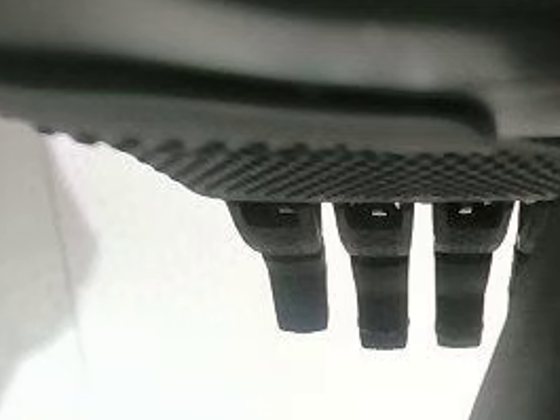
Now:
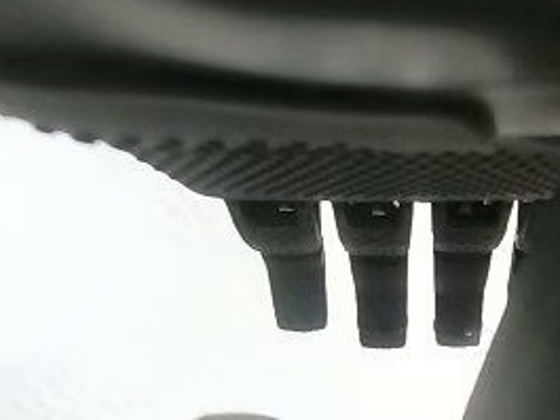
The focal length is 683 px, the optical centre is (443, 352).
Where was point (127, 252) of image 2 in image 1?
out of view
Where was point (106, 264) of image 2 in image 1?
out of view
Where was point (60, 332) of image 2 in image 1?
out of view
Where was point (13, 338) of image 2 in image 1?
out of view
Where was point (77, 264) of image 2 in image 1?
out of view
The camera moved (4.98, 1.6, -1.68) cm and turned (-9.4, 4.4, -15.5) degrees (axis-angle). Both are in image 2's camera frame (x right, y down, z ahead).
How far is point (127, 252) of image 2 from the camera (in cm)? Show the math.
Same point in image 1: out of view, so can't triangulate
Depth by eye: about 62.7 cm
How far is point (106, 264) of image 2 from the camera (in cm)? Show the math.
Same point in image 1: out of view, so can't triangulate
Depth by eye: about 61.8 cm
